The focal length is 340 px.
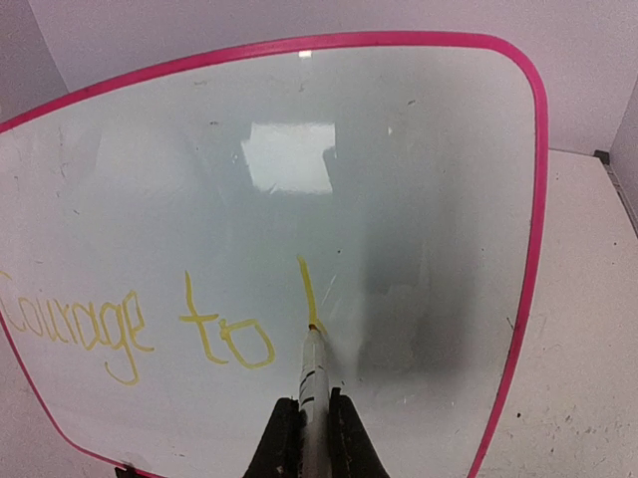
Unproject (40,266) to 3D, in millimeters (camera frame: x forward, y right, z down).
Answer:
(174, -174, 17)

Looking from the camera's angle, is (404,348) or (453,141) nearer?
(453,141)

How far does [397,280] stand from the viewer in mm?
138

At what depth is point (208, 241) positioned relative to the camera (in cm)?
14.5

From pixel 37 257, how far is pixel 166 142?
132 mm

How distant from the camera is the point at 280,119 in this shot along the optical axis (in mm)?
124

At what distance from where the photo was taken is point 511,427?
0.737ft

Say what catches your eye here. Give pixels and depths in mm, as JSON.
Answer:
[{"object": "white marker", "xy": [311, 382], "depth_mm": 102}]

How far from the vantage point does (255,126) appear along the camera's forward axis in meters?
0.126

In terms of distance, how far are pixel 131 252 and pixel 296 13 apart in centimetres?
45.9

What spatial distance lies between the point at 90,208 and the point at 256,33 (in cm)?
46.1

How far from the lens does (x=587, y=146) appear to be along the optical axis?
0.448m

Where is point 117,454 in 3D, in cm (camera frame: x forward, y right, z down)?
(21.4, -16.0, 17.7)

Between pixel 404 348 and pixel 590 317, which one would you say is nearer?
pixel 404 348

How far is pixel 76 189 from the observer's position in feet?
0.492

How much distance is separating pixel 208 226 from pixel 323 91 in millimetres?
73

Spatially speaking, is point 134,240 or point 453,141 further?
point 134,240

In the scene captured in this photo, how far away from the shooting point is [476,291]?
0.133 metres
